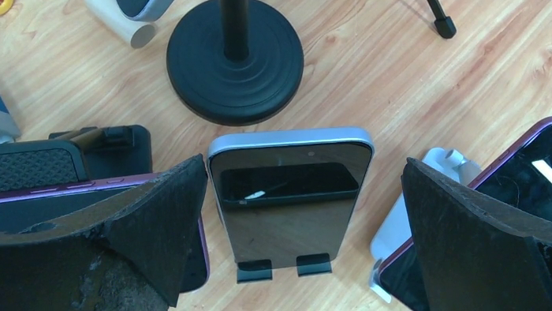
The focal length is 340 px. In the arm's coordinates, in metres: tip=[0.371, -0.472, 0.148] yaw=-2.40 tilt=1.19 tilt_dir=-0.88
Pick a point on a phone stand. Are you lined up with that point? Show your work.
Phone stand: pixel (235, 50)
Where the gripper would land if lowered vertically: (304, 164)
Error right in the picture ~ -0.042 m
Error up in the picture ~ 0.099 m
Picture right, in the arm's axes = (cos(yaw), sin(yaw)) = (cos(-2.40), sin(-2.40)) = (-0.737, -0.675)
Picture up, in the arm's axes = (-sin(yaw), cos(yaw)) = (0.675, -0.737)
Move = error right * picture right + error up * picture up = -0.042 * (-0.737, -0.675) + 0.099 * (0.675, -0.737) = (0.098, -0.045) m
New position = tip + move = (0.371, -0.472) + (0.098, -0.045) = (0.469, -0.517) m
Length of the move = sqrt(0.098**2 + (-0.045)**2) = 0.108 m
Lined up (within 0.02 m)? 0.108 >= 0.02, so no
